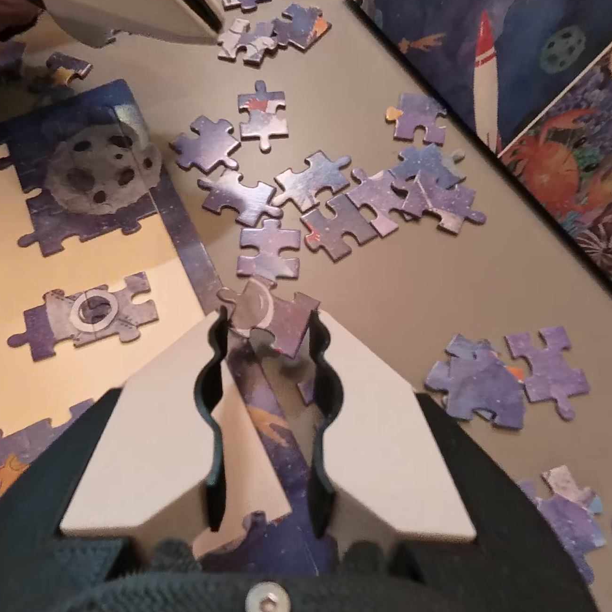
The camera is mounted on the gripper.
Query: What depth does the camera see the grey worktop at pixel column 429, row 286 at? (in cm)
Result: 19.5cm.
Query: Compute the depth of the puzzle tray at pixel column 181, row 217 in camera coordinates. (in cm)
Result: 20.2cm.
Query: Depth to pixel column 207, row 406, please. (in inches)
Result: 3.9in.
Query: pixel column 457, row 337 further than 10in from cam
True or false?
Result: False.
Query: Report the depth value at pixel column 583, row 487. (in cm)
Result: 16.3cm.
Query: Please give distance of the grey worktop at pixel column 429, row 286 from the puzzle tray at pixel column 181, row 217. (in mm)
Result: 133mm.
